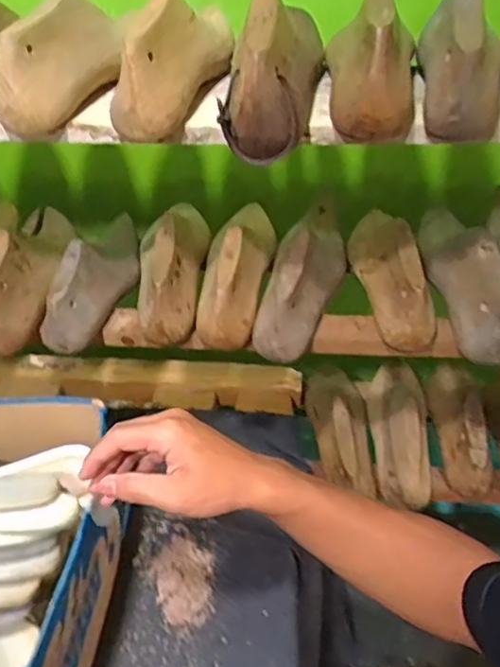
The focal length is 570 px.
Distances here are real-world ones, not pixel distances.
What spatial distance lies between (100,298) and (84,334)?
4.1 centimetres

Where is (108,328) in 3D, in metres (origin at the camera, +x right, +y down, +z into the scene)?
(-0.149, -0.005, 0.600)

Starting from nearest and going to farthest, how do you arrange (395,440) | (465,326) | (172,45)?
1. (172,45)
2. (465,326)
3. (395,440)

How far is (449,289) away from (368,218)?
0.16 metres

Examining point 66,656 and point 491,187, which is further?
point 491,187

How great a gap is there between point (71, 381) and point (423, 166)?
59.3 cm

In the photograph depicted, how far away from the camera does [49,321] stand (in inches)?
21.37

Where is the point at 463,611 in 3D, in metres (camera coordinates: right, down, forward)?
(0.160, 0.209, 0.429)

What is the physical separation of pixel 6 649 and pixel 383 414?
1.651 ft

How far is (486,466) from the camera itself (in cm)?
66.7

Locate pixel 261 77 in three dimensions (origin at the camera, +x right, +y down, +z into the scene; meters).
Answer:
(0.008, -0.172, 0.382)

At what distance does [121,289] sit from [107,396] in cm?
28.3

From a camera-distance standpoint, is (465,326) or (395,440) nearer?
(465,326)

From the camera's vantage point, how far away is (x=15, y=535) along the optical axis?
47.5 cm

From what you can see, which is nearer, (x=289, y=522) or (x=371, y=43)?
(x=371, y=43)

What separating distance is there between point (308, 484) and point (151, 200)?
603mm

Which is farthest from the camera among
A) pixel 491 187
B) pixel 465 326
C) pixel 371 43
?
pixel 491 187

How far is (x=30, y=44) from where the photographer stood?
0.43 m

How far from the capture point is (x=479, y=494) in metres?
0.68

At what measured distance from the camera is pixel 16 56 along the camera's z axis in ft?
1.38

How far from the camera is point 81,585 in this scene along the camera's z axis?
0.48m

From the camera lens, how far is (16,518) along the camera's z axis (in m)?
0.48

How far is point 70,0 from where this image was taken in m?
0.46
